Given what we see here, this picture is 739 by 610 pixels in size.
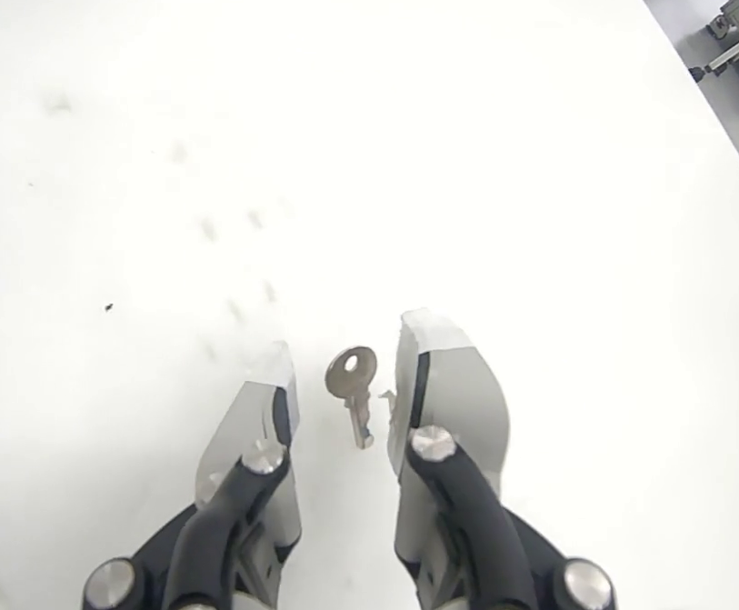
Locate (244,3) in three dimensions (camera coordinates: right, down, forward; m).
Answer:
(-0.051, -0.125, 0.181)

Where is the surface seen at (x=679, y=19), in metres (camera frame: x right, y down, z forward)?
(1.504, -1.386, 2.222)

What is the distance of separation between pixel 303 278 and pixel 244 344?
32 mm

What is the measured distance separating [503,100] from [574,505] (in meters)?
0.194

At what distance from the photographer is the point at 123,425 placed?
115 millimetres

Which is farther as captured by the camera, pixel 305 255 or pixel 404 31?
pixel 404 31

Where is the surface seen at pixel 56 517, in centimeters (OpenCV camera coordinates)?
(-8.1, 5.5, 10.1)

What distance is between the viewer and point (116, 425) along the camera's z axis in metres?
0.114

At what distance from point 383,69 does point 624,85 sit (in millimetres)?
183

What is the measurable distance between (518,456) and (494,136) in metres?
0.150

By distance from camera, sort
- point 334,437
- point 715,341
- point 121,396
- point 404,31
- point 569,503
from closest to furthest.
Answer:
point 121,396, point 334,437, point 569,503, point 404,31, point 715,341

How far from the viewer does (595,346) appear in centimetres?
20.8

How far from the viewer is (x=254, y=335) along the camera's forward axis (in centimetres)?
14.0

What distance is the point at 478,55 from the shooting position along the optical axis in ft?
0.777

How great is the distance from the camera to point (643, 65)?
1.024 ft

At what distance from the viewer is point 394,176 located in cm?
18.7

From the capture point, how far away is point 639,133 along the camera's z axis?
0.283m

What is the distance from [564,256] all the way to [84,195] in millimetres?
202

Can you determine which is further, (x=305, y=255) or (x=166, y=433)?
(x=305, y=255)

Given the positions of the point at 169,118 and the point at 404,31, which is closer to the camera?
the point at 169,118

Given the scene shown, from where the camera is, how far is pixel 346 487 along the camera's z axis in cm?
13.7

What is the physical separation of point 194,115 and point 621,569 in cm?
24.5

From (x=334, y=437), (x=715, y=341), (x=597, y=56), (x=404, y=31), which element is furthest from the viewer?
(x=597, y=56)
